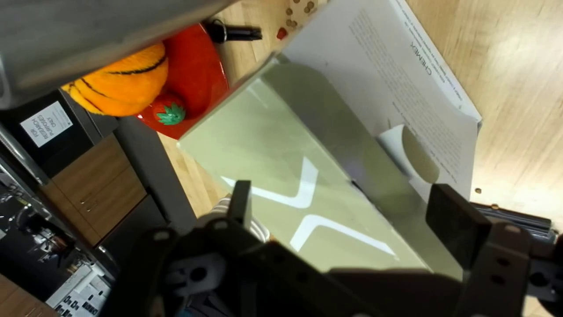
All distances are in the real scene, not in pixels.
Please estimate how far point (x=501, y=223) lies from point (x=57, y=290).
411.9 centimetres
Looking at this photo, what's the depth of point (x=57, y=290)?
324.8 centimetres
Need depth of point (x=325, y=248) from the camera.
20.4 centimetres
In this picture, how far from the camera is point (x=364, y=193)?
15.0 centimetres
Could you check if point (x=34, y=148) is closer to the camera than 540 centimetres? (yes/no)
Yes
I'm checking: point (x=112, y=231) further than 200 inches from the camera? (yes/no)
No
